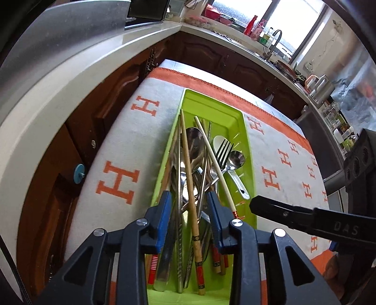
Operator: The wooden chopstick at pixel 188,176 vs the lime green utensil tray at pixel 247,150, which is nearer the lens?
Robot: It's the wooden chopstick.
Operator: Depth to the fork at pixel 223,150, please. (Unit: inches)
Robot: Close to 8.2 in.
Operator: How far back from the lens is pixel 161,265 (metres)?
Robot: Approximately 0.119 m.
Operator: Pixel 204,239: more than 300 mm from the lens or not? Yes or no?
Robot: No.
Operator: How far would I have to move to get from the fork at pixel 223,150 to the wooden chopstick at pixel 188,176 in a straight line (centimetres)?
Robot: That's roughly 8.1 cm.
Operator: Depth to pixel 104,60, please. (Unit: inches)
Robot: Looks like 5.2 in.
